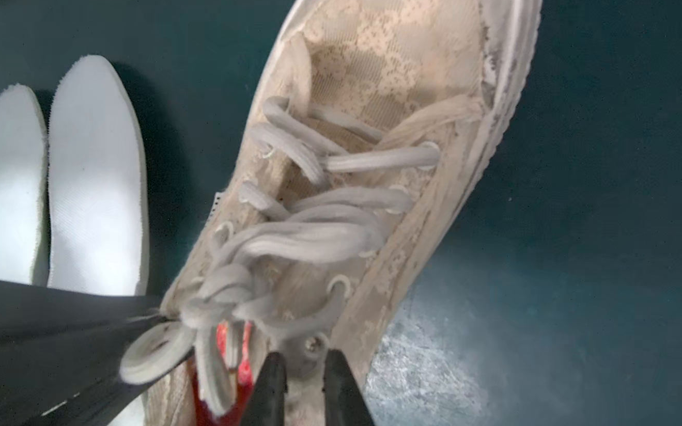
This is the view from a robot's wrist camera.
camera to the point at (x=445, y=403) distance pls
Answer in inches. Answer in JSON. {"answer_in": 6.9}
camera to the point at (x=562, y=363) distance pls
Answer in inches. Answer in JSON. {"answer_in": 6.5}
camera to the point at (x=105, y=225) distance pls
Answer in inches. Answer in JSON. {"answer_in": 7.7}
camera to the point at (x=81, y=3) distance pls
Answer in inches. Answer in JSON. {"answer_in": 8.2}
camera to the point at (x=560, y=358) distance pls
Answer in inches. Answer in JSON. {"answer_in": 6.5}
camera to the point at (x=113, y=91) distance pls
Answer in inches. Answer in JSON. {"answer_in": 7.3}
